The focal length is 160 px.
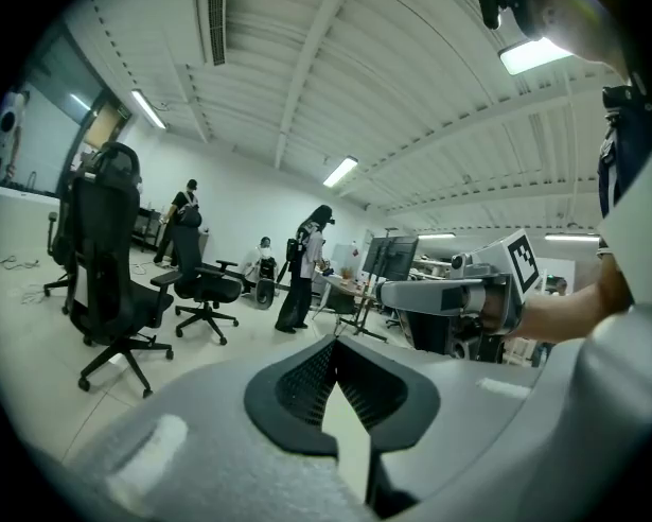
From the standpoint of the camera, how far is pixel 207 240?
10.127ft

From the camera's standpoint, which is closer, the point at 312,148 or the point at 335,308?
the point at 312,148

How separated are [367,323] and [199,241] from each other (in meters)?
3.816

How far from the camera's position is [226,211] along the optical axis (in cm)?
318.0

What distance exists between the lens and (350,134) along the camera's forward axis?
79.91 inches

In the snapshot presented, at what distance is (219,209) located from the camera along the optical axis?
10.239 ft

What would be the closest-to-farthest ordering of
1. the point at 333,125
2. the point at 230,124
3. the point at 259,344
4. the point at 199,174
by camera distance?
the point at 259,344, the point at 333,125, the point at 230,124, the point at 199,174

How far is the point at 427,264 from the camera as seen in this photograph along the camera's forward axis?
4318mm

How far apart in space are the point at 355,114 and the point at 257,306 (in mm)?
3078

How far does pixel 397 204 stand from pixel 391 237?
1.893 meters

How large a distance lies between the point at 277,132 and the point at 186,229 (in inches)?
94.12

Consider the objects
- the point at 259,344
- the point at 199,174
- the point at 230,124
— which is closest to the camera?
the point at 259,344

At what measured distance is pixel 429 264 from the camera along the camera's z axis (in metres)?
4.251

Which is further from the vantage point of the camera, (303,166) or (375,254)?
(303,166)

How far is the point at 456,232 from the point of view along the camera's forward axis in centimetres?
364.1

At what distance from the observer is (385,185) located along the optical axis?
10.256 feet

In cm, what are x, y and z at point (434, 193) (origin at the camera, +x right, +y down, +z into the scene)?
(219.8, -136.7, 271.1)

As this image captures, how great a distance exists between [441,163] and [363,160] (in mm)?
1353

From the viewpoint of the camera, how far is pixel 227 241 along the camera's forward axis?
3.279m

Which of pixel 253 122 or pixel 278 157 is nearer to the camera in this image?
pixel 253 122

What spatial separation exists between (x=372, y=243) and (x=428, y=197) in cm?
172.8

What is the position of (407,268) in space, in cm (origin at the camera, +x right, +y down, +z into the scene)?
(110.4, 11.3, 201.5)

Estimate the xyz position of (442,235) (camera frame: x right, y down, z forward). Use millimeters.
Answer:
(2912, -636, 3414)
